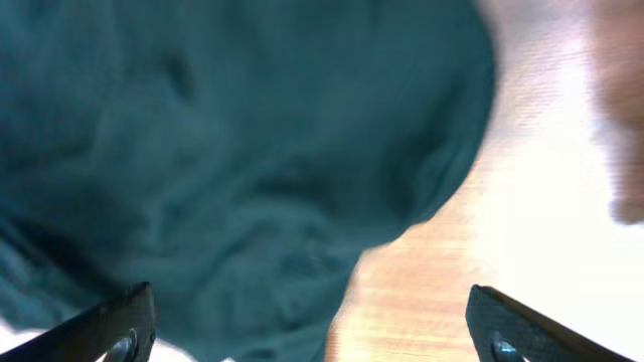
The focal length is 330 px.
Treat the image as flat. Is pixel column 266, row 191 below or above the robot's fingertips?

Above.

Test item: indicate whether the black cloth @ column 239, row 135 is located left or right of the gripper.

Left.

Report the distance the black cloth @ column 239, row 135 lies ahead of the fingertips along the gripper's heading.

Around 14.2 cm.

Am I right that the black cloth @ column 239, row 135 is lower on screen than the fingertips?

No.

